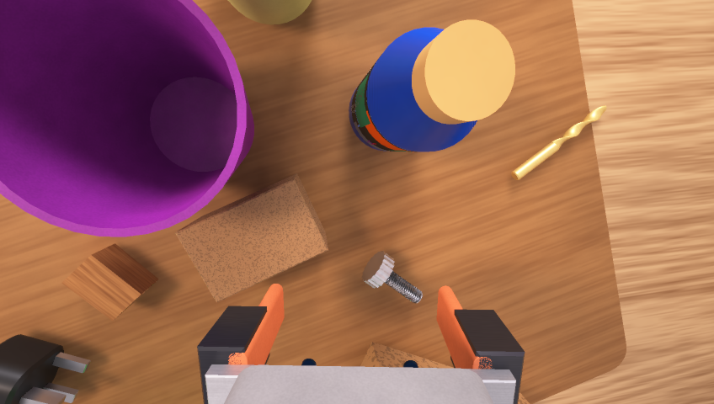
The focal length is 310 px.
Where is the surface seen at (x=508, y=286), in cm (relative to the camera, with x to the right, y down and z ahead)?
(11.6, 6.5, 24.3)

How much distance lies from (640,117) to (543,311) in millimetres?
165

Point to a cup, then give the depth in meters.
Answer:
(117, 113), 0.159 meters

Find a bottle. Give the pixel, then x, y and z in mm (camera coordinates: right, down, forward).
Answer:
(433,87), at (24, -35, 97)

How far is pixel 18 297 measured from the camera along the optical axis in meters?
0.194

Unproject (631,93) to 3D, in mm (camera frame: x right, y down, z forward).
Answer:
(201, -80, 232)

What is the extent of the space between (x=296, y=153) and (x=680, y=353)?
0.374 metres

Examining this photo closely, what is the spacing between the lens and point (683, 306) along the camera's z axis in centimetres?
27.2

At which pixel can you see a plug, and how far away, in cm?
(35, 371), 17.8 cm

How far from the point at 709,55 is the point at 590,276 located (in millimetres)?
187

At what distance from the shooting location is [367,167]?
212 mm

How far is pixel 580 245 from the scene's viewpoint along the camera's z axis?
246 mm

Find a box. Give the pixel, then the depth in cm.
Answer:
(254,237), 16.7 cm

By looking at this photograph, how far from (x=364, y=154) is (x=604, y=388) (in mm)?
293

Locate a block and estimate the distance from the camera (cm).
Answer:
(110, 280), 17.9 cm

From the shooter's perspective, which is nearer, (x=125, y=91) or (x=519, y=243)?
(x=125, y=91)

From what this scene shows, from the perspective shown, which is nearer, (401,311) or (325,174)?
(325,174)

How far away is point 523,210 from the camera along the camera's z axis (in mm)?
234

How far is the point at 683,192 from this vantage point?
0.828 feet

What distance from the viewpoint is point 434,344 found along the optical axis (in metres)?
0.242

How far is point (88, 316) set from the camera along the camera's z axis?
20.2 centimetres

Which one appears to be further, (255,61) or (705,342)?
(705,342)

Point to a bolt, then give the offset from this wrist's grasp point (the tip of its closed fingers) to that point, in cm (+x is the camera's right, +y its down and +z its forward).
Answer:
(383,273), offset (1.5, -0.8, 3.7)
